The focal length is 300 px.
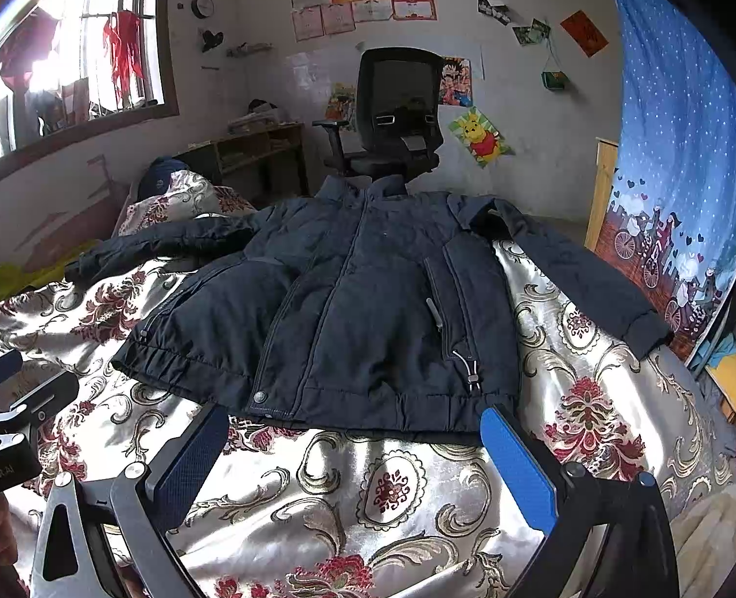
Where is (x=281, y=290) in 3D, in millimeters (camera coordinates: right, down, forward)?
(-112, -12, 378)

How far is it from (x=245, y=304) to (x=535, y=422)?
1.132 ft

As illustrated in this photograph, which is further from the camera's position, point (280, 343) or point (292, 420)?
point (280, 343)

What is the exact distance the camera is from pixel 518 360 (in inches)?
10.89

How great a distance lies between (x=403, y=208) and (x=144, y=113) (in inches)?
49.67

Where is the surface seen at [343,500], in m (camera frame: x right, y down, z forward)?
(-0.018, 0.163, 0.202)

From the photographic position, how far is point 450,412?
249mm

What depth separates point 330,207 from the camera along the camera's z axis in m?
0.656

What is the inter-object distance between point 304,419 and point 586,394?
11.61 inches

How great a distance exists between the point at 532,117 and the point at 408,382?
2116 millimetres

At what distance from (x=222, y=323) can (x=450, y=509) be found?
0.305 metres

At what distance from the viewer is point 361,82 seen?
0.908 meters

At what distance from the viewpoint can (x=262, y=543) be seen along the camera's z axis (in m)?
0.156

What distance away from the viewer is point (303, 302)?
0.365 m

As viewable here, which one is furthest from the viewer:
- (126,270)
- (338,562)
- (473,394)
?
(126,270)

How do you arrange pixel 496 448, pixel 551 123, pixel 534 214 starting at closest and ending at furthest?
pixel 496 448 → pixel 551 123 → pixel 534 214

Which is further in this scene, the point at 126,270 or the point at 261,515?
the point at 126,270

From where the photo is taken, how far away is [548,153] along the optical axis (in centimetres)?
164.1

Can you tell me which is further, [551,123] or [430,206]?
[551,123]

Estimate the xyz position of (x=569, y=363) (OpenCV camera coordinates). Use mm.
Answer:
(229, 69, 276)

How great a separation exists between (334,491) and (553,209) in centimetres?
234.4

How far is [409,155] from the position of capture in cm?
111.8

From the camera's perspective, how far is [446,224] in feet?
1.693
